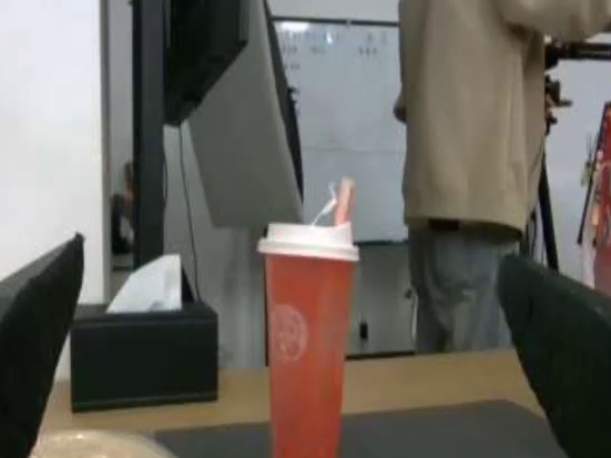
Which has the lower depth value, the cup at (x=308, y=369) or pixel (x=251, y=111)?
the cup at (x=308, y=369)
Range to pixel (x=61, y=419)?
24.8 in
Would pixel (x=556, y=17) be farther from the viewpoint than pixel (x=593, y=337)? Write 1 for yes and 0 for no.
1
